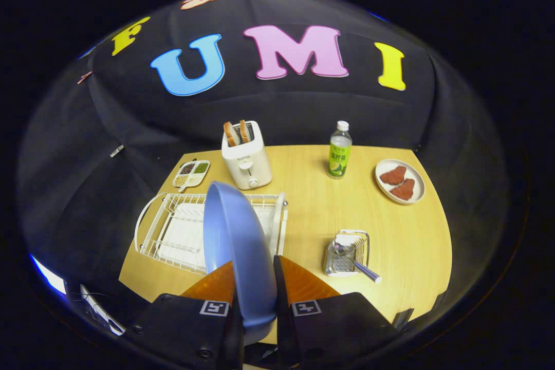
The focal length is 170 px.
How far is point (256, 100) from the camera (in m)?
0.569
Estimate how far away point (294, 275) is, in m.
0.101
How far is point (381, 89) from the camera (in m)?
0.424
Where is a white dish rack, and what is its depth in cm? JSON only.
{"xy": [173, 242], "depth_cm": 44.6}
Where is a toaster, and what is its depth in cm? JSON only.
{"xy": [246, 158], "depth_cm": 43.8}
